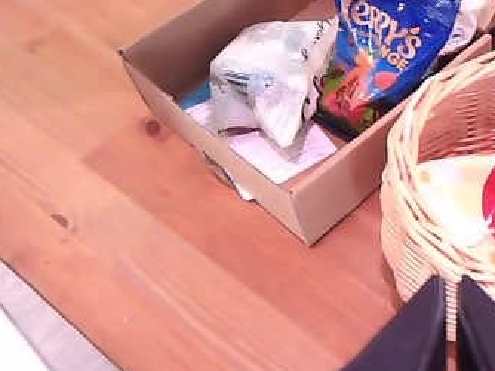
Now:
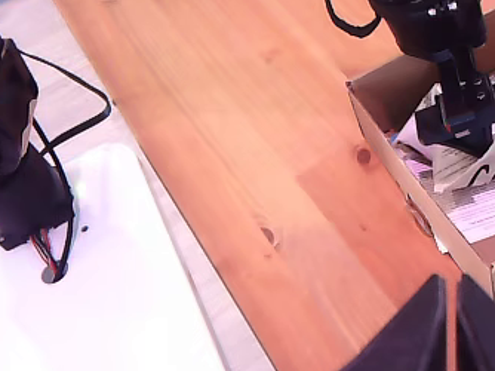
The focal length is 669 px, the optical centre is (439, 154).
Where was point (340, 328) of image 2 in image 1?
[154, 290]
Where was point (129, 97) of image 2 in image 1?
out of view
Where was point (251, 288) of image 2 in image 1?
[51, 275]
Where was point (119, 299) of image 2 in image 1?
out of view
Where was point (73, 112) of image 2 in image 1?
out of view
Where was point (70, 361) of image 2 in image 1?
out of view
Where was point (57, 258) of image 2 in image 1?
out of view
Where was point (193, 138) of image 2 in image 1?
out of view
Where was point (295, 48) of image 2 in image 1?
[59, 34]
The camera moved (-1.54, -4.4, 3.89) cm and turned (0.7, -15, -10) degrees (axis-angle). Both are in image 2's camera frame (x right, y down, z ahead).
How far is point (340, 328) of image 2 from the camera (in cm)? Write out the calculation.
Match in image 1: (154, 290)
Lens distortion: small
Corrected for the turn = (154, 290) rotated by (-0.7, 15, 10) degrees = (325, 255)
Parallax in y = 255 − 328 = -73 px
Pixels from centre = 255 − 154 = 101 px
Depth = (focal length × move down − pixels from centre × move ahead) ÷ parallax = (669 × (-4.4) − 101 × 3.89) ÷ (-73) = (-2943.6 − 392.89) ÷ (-73) = -3336.49 ÷ (-73) = 45.7 cm
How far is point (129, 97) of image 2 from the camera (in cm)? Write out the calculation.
Match in image 1: out of view, so can't triangulate
Depth ≈ 62.7 cm
